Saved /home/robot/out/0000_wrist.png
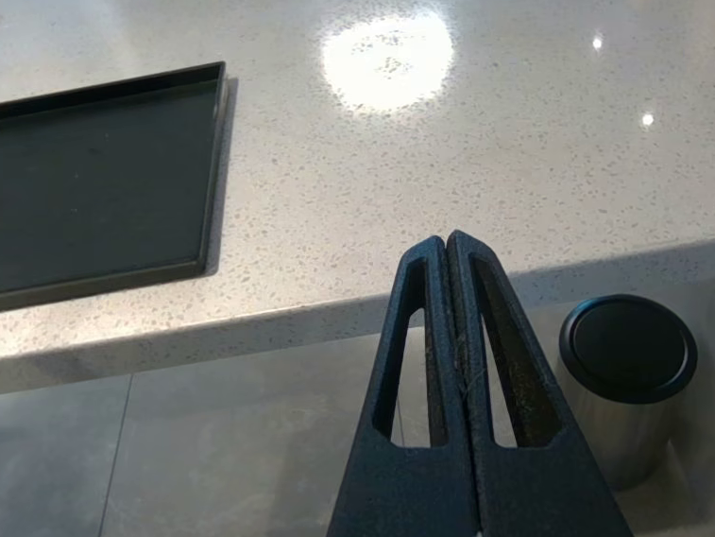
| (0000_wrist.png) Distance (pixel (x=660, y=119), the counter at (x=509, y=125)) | 108 millimetres. |
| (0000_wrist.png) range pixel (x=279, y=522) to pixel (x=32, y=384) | 804 millimetres. |
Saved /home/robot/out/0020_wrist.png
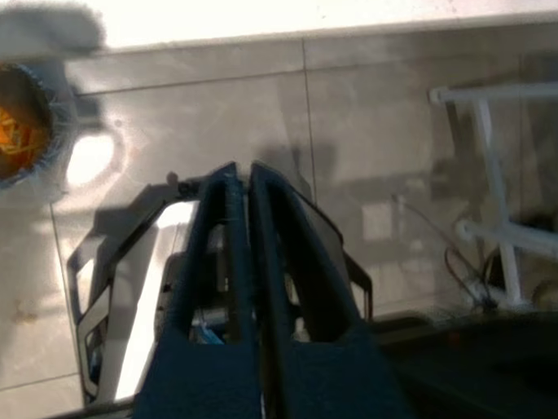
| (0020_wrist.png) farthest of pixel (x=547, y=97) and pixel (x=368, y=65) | Pixel (x=547, y=97). |
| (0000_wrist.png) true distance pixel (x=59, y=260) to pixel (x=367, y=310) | 218 millimetres. |
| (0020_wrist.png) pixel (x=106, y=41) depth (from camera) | 285 millimetres. |
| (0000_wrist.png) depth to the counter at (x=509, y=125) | 449 millimetres. |
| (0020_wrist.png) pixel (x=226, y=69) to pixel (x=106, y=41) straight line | 879 millimetres. |
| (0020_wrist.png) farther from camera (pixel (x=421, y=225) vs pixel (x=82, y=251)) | Pixel (x=421, y=225). |
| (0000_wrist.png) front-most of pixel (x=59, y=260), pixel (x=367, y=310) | Pixel (x=367, y=310). |
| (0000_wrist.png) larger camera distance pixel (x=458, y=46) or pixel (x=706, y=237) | Pixel (x=458, y=46). |
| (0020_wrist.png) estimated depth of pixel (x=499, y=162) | 1435 millimetres. |
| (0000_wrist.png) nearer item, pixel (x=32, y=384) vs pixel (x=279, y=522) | Pixel (x=32, y=384). |
